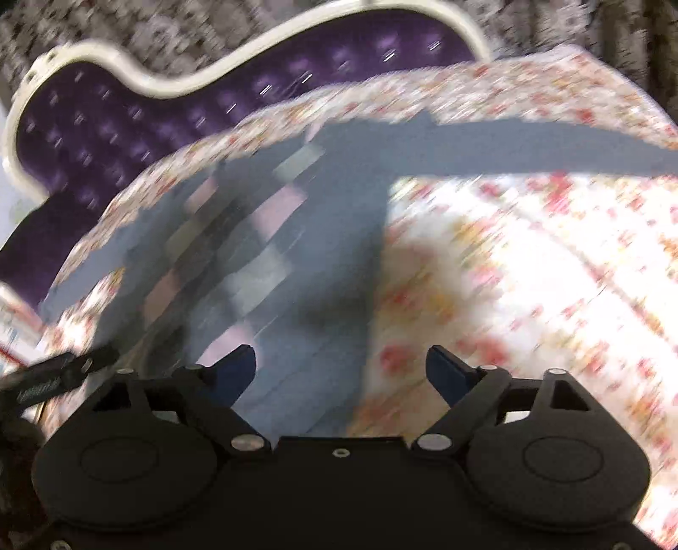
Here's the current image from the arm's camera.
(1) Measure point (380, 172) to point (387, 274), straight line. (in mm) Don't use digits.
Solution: one hundred twenty-six millimetres
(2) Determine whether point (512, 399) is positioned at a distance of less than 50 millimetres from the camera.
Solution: no
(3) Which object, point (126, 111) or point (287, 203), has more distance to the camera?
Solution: point (126, 111)
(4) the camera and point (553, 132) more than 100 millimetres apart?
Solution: yes
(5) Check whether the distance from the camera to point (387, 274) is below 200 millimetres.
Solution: no
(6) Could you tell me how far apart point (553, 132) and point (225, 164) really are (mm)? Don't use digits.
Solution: four hundred ninety-one millimetres
